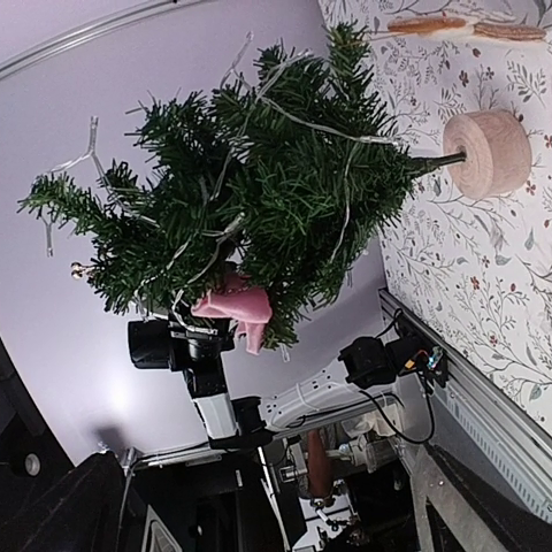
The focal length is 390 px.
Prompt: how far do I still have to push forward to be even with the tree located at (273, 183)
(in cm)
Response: 15.3 centimeters

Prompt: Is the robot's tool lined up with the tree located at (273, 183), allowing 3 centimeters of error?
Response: No

